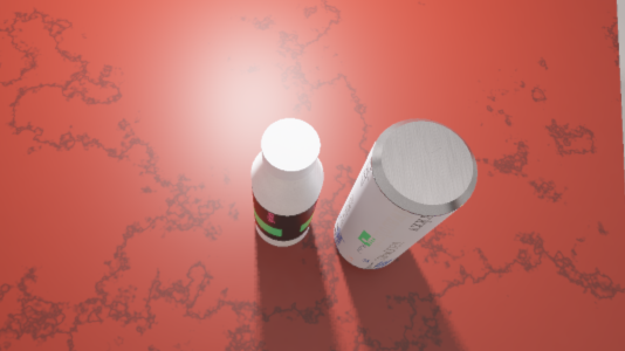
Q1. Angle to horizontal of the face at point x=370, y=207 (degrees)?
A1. 90 deg

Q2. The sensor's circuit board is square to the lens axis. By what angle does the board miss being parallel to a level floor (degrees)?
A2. 25 deg

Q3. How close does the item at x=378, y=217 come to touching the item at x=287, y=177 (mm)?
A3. 19 mm

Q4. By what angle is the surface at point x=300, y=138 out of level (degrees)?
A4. 0 deg

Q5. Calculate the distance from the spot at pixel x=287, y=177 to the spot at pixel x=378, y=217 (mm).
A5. 53 mm

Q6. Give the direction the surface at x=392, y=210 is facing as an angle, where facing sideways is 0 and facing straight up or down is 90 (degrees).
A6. 1 deg

